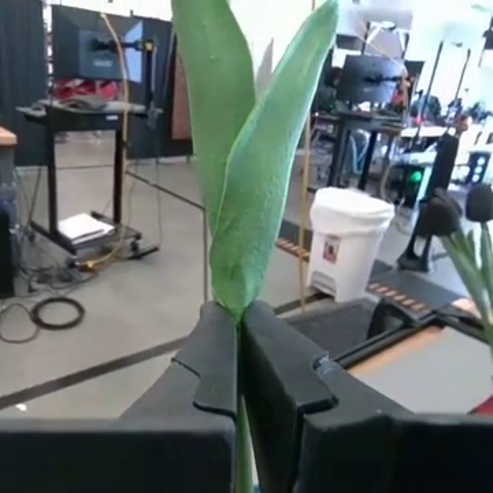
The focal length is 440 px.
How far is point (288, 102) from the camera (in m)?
0.102
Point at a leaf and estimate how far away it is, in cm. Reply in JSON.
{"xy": [263, 148], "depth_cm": 10.1}
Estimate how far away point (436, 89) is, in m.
4.754
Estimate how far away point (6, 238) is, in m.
2.280
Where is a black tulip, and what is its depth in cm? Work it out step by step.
Pixel: (479, 199)
Edges: (481, 184), (481, 222)
Size in pixels = 222 - 184 = 38 px
True size: about 4.4 cm
Depth = focal length * true size / size in pixels = 440 * 4.4 / 38 = 50.9 cm
